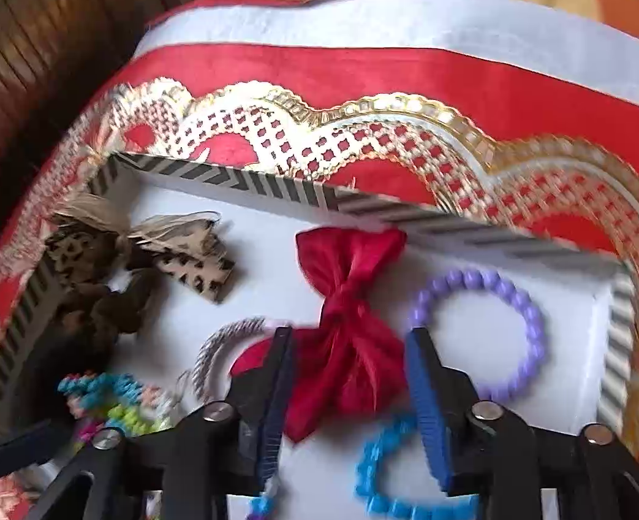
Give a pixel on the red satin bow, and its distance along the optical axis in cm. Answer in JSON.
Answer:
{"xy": [347, 317], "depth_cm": 15.9}

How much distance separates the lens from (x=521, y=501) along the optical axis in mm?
51

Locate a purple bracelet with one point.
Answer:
(530, 314)

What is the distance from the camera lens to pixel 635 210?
5.84 inches

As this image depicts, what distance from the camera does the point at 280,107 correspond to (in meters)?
0.23

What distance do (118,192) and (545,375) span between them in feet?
0.97

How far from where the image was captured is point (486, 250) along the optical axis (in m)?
0.16

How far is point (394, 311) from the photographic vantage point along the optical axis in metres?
0.18

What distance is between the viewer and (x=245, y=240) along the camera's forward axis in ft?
0.71

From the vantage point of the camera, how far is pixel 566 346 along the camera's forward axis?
0.482 feet

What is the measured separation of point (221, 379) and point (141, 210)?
14.4cm

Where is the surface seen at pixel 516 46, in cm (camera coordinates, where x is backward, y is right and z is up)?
(-17.0, 11.2, 12.2)

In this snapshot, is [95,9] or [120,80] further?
[95,9]

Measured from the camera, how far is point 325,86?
0.22 m

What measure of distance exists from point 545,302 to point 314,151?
0.15m

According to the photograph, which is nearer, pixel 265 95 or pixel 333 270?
pixel 333 270

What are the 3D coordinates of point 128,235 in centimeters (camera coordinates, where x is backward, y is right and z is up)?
(-20.8, -11.6, 1.4)

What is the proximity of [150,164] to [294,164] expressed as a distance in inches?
4.13

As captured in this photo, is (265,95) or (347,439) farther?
(265,95)
